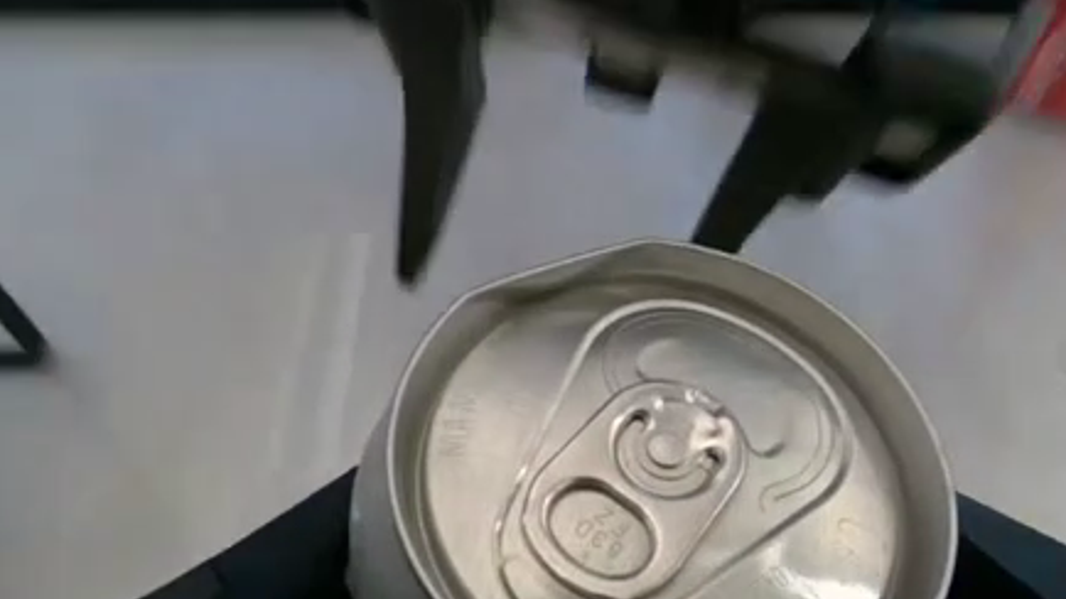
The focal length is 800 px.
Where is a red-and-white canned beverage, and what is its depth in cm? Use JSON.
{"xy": [649, 568], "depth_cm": 7.2}
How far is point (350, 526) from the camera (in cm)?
8.4
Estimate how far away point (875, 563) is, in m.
0.074
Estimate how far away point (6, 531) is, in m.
0.262
